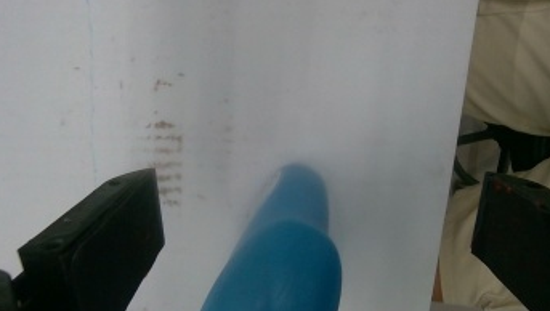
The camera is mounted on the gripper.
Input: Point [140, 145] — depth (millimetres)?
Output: 261 mm from the camera.
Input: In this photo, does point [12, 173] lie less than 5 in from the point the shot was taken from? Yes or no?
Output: no
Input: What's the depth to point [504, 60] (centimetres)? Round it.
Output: 37 cm from the camera.
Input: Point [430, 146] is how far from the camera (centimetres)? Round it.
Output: Around 26 cm.
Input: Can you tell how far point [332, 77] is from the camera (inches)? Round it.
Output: I'd say 10 in.
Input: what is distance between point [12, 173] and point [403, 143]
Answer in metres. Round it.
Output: They're about 0.30 m apart.
